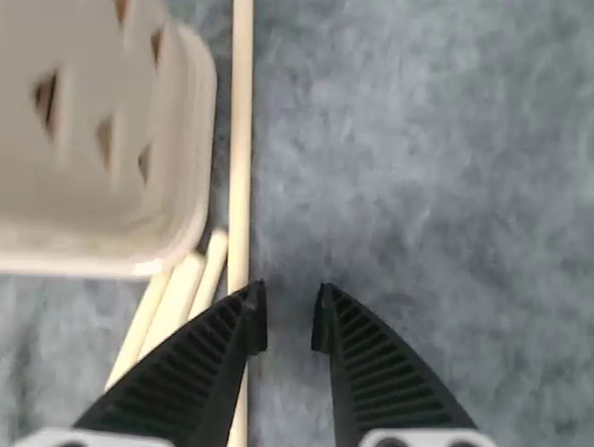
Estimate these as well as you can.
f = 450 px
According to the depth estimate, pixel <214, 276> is 0.125 m from the camera.
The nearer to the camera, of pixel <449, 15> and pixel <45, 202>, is pixel <45, 202>.
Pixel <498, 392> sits 0.118 m from the camera.
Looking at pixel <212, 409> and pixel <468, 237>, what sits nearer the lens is pixel <212, 409>.
